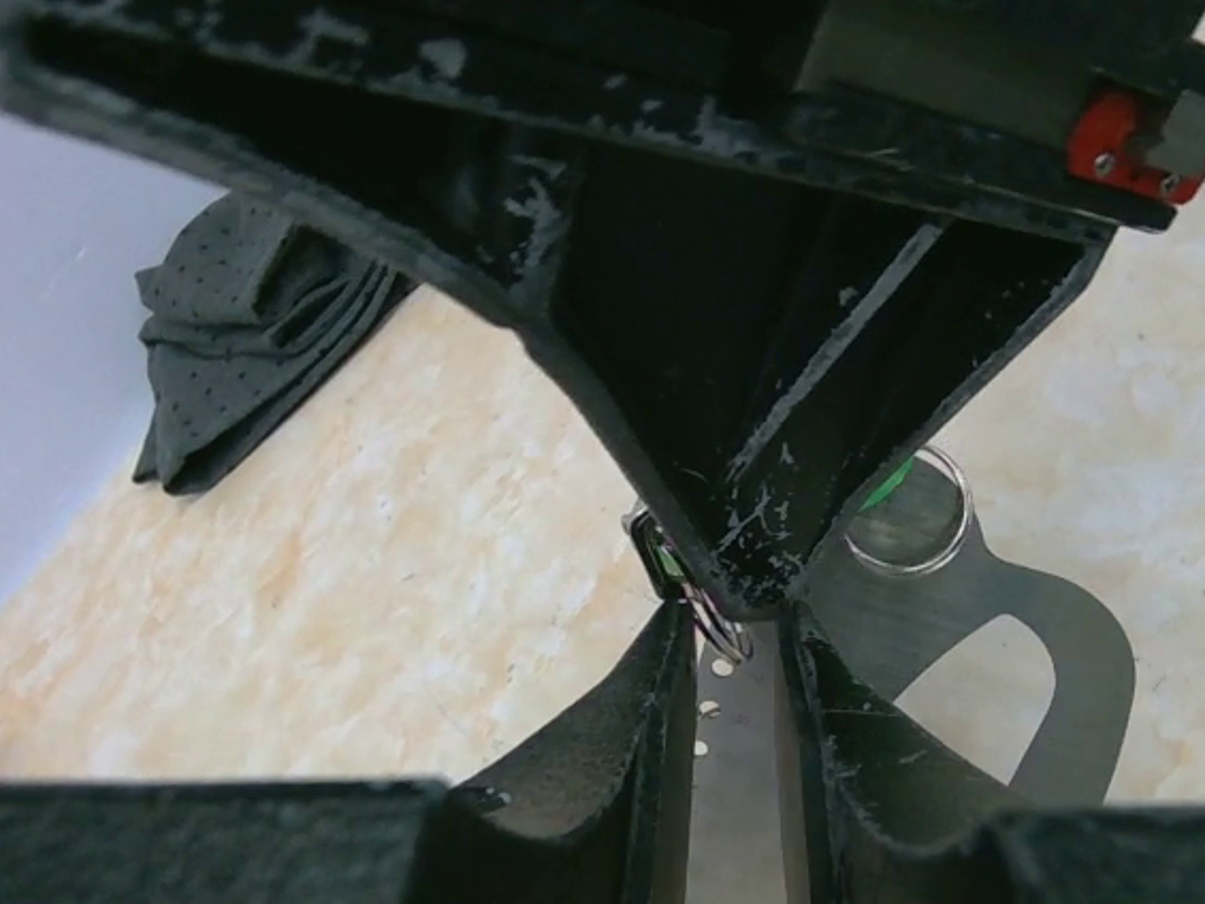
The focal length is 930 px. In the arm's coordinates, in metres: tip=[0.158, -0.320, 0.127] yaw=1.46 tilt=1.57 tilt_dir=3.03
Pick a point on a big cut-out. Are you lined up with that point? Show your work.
Big cut-out: pixel (990, 693)
Going straight down, the gripper lands at: (948, 851)
Gap right in the image ≈ 0.018 m
Gap up in the image ≈ 0.039 m
Image right, in the arm's axes = (cos(yaw), sin(yaw)) = (cos(1.46), sin(1.46)) = (0.111, 0.994)
Image up, in the arm's axes = (-sin(yaw), cos(yaw)) = (-0.994, 0.111)
Move = gap right × image right + gap up × image up = 0.018 × (0.111, 0.994) + 0.039 × (-0.994, 0.111) = (-0.037, 0.022) m
New position = tip + move = (0.158, -0.320) + (-0.037, 0.022) = (0.121, -0.298) m
Distance to move = √((-0.037)² + 0.022²) = 0.043 m
Lined up (within 0.02 m)? 0.043 ≥ 0.02, so no
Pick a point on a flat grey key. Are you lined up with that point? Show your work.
Flat grey key: pixel (738, 806)
Going straight down, the gripper lands at: (948, 851)
Gap right in the image ≈ -0.057 m
Gap up in the image ≈ 0.022 m
Image right, in the arm's axes = (cos(yaw), sin(yaw)) = (cos(1.46), sin(1.46)) = (0.111, 0.994)
Image up, in the arm's axes = (-sin(yaw), cos(yaw)) = (-0.994, 0.111)
Move = gap right × image right + gap up × image up = -0.057 × (0.111, 0.994) + 0.022 × (-0.994, 0.111) = (-0.028, -0.054) m
New position = tip + move = (0.158, -0.320) + (-0.028, -0.054) = (0.130, -0.374) m
Distance to move = √((-0.028)² + (-0.054)²) = 0.061 m
Lined up (within 0.02 m)? 0.061 ≥ 0.02, so no
